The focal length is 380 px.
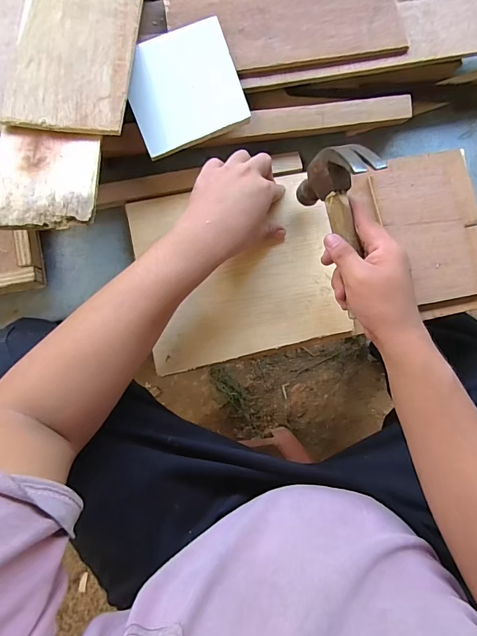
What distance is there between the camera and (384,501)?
0.462 metres

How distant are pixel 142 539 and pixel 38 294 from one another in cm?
31.7

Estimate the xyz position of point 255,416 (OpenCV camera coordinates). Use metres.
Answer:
(0.049, 0.277, 1.067)

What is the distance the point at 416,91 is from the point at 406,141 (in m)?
0.065

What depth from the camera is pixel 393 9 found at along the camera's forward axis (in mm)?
486

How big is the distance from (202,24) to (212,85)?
65mm

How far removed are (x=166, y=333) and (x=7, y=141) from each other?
262 millimetres

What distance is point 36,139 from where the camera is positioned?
1.287 ft

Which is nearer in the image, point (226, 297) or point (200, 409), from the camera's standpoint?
point (226, 297)

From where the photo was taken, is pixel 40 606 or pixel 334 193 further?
pixel 334 193

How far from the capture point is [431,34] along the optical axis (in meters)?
0.496

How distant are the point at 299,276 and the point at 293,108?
0.216m

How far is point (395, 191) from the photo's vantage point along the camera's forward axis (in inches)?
20.05

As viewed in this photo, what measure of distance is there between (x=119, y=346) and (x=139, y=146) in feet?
0.830

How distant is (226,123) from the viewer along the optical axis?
1.480 ft

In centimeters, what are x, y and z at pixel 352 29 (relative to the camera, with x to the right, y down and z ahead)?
(14.3, -36.2, 47.8)

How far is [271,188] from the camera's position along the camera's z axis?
1.383 ft

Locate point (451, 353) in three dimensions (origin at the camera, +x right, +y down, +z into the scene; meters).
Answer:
(0.346, 0.058, 0.616)

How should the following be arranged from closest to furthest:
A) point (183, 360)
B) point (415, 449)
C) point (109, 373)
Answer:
1. point (109, 373)
2. point (415, 449)
3. point (183, 360)

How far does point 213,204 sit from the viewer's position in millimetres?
394

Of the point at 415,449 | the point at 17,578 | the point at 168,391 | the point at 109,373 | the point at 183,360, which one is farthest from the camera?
the point at 168,391

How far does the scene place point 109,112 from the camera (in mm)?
397

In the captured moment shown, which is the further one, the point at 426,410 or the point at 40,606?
the point at 426,410
